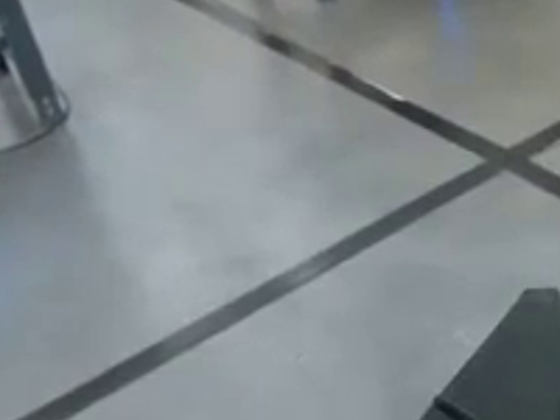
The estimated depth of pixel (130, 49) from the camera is 142 inches.
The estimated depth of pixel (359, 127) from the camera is 107 inches.
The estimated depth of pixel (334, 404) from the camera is 70 inches.
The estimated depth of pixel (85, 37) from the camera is 149 inches.
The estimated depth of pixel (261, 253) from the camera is 90 inches.
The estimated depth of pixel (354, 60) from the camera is 124 inches.
